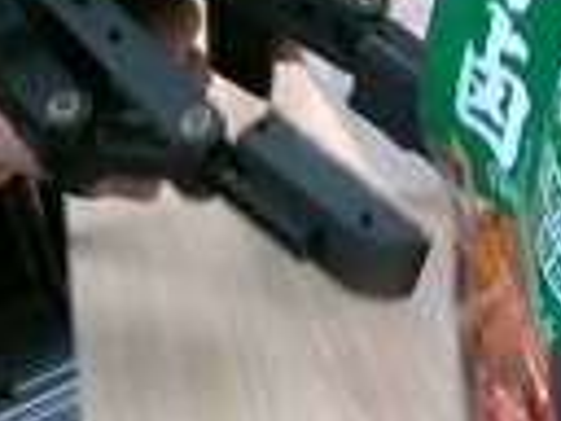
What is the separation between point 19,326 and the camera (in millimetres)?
1427

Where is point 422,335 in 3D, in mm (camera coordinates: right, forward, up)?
(43, 288, -38)

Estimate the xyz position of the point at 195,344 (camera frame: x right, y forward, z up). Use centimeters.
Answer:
(-2.7, 33.2, -4.5)

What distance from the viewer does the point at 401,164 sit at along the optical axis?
33.4cm

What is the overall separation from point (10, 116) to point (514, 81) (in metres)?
0.099

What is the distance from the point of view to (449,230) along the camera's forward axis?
0.317m

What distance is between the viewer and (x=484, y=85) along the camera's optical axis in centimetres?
16.3

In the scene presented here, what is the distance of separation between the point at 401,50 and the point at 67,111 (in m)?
0.067

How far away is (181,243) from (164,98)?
0.641ft

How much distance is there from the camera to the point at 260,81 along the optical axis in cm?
27.5

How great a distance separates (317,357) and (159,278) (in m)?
0.088

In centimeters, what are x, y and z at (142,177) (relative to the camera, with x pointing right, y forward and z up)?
(-2.5, 19.6, 0.6)

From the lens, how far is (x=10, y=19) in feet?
0.631

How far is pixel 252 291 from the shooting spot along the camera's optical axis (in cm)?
34.0

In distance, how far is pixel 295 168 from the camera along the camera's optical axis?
7.34 inches

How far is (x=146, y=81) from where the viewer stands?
18.6 centimetres
